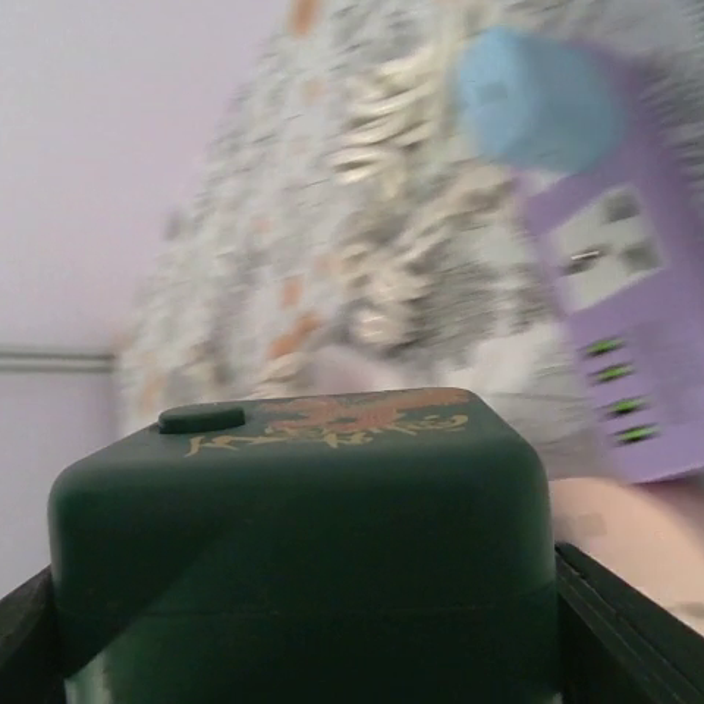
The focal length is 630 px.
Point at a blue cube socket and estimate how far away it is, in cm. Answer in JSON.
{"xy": [539, 106], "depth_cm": 19.1}
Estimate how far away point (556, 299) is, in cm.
23.2
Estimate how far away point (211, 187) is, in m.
0.61
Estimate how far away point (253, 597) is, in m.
0.07
